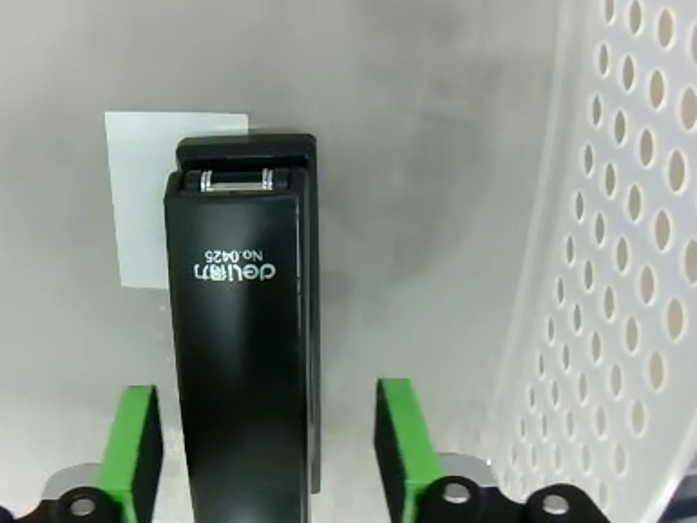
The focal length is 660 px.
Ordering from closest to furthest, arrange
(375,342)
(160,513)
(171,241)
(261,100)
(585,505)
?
(585,505), (171,241), (261,100), (375,342), (160,513)

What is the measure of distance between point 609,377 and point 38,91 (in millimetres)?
149

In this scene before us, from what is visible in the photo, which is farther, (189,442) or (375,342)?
(375,342)

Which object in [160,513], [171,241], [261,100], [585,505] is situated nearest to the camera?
[585,505]

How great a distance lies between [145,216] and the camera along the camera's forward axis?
161 millimetres

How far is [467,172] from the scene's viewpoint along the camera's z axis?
0.16 m

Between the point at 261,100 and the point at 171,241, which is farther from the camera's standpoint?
the point at 261,100

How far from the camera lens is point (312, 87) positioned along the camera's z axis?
14.8 centimetres

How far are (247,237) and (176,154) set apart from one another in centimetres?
3.0

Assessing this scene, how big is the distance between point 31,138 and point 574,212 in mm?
136

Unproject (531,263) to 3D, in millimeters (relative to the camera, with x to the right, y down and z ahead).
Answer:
(50, 1, 174)

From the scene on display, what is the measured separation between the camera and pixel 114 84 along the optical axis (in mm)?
144

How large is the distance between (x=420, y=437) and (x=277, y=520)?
0.05m

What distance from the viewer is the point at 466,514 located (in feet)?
0.33

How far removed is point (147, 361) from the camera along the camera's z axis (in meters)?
0.18

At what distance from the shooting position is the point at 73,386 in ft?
0.62

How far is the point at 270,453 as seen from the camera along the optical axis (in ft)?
0.46

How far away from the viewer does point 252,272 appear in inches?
4.97

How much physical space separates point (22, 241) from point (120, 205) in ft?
0.10

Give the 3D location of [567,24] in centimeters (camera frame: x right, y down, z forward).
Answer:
(5.3, -5.4, 14.2)

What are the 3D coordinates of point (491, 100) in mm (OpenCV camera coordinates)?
(35, -38, 151)

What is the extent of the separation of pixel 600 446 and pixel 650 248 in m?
0.05

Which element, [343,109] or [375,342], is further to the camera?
[375,342]
